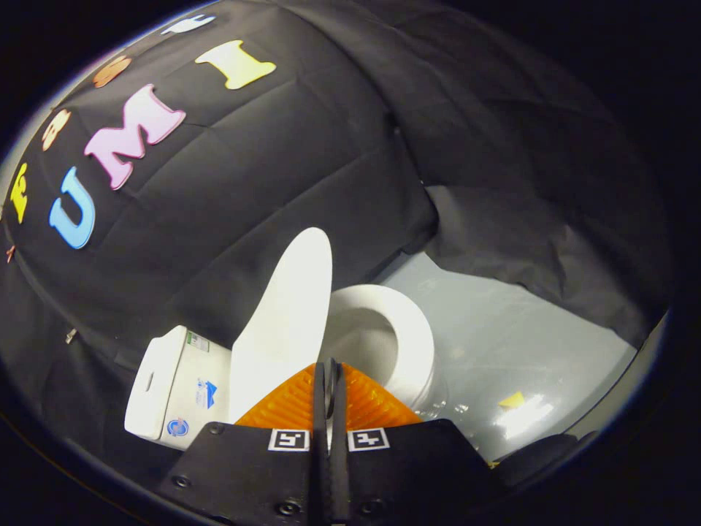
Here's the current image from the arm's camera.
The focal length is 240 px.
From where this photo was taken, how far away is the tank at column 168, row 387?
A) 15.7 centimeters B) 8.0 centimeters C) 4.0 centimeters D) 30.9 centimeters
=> D)
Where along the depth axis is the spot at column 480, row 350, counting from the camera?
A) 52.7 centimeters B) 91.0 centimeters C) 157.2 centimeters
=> A)
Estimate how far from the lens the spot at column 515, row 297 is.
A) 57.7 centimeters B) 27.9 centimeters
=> A)
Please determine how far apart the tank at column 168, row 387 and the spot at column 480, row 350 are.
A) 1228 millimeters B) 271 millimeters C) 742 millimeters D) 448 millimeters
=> C)
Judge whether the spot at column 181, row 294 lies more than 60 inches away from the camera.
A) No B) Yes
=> A)
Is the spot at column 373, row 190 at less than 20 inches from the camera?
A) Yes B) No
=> B)
